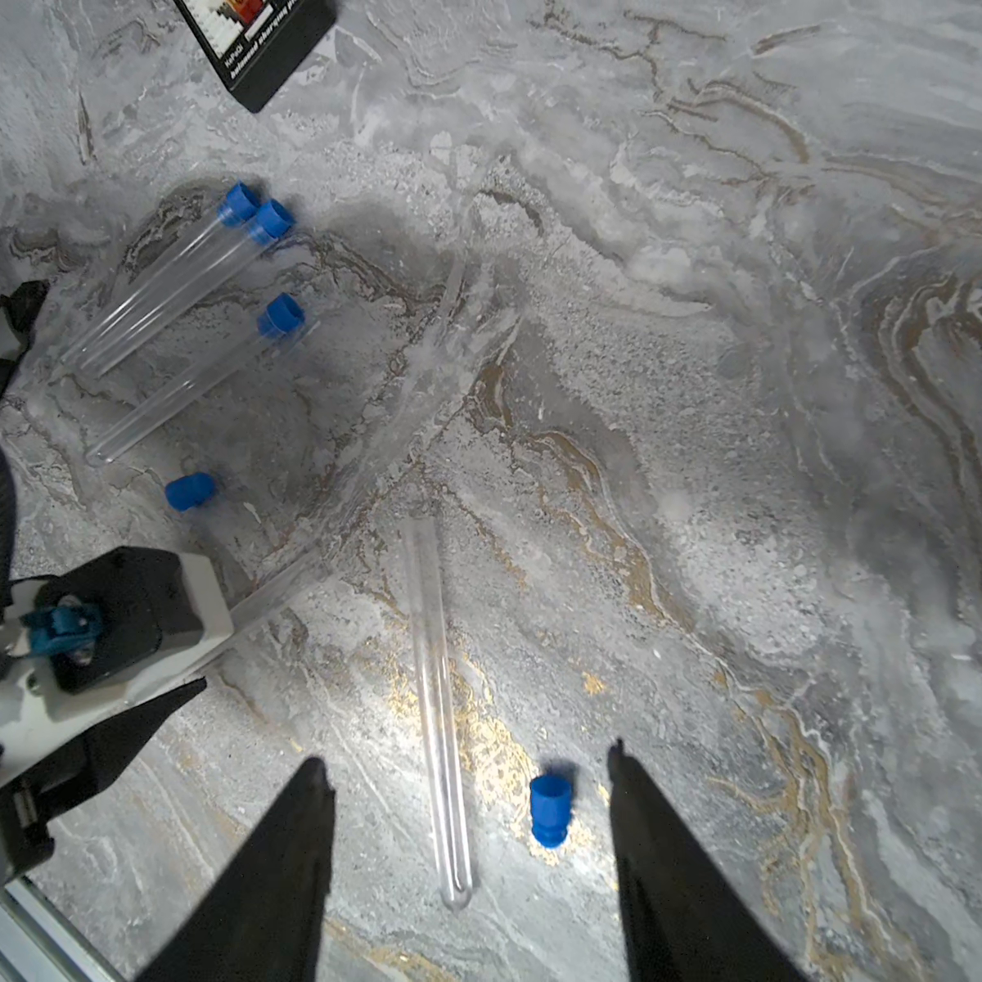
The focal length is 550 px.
To guard the test tube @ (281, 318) against a sideways collision with the marble, on which side of the test tube should a bumper go, right or left? right
If this image were spun half a turn, would the gripper appear left of the marble? no
Would the test tube be cut away before the middle if you cropped the photo bit by bit from its left side? yes
